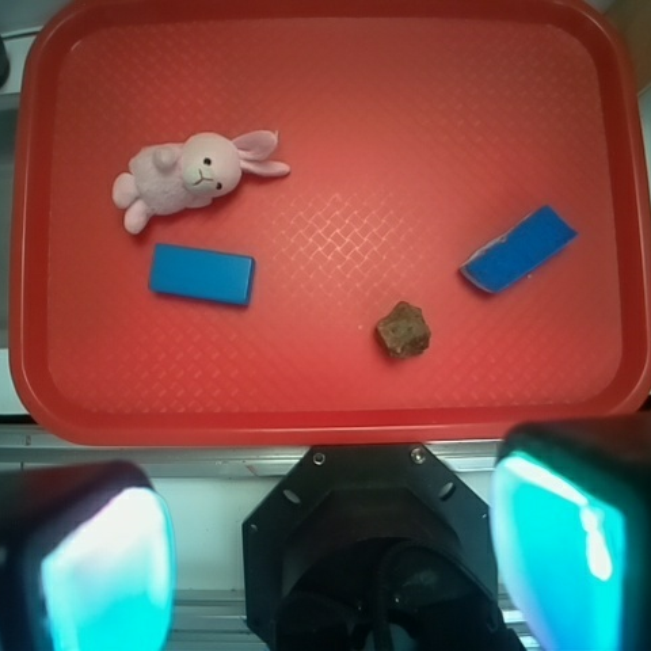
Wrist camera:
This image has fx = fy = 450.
From the gripper camera's point of view, where exactly is the blue sponge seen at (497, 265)? Please answer with x, y, z in m using the axes x right, y down, z forward.

(0.101, -0.042, 0.277)

